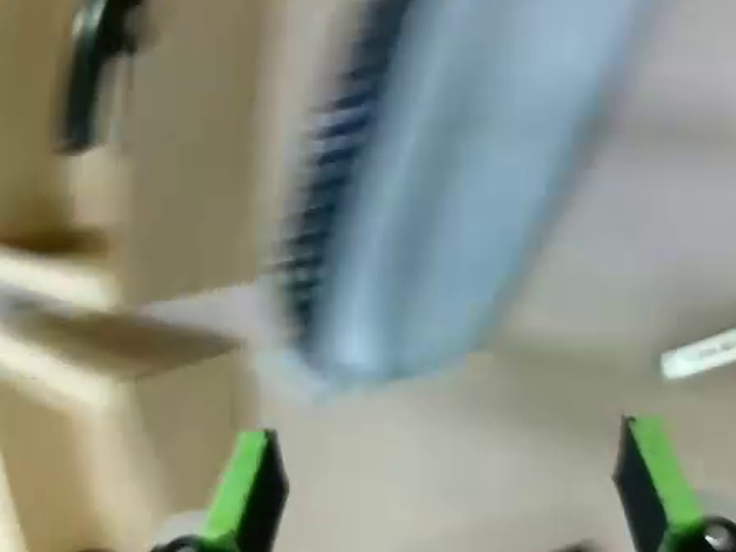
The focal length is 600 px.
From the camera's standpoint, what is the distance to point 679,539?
87 millimetres

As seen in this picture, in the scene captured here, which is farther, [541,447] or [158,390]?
[158,390]

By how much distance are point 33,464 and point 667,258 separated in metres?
0.427

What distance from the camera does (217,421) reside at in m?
0.300

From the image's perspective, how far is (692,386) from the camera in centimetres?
19.6

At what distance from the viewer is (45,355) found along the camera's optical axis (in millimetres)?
290

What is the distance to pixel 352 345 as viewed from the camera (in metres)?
0.185

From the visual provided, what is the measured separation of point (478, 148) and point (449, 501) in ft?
0.545

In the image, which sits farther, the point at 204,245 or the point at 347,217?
the point at 204,245

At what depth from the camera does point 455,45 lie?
15.1cm

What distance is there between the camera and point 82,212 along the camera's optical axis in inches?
15.67

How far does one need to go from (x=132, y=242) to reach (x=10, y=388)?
0.219 meters

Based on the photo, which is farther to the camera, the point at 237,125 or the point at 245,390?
the point at 245,390

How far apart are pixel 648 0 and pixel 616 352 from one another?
5.31 inches

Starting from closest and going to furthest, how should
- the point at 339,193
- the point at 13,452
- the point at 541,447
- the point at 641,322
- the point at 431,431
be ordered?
the point at 339,193
the point at 641,322
the point at 541,447
the point at 431,431
the point at 13,452

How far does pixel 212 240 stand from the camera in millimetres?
282

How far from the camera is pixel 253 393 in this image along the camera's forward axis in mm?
319

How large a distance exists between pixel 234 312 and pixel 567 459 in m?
0.187

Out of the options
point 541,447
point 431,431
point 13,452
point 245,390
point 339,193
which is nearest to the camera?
point 339,193

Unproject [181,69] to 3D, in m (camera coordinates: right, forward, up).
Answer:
(-0.084, 0.247, 0.091)

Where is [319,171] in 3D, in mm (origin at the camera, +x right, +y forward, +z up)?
(-14, 168, 30)

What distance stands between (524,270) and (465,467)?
9.2 centimetres

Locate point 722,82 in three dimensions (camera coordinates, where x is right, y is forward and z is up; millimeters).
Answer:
(125, 180, 70)
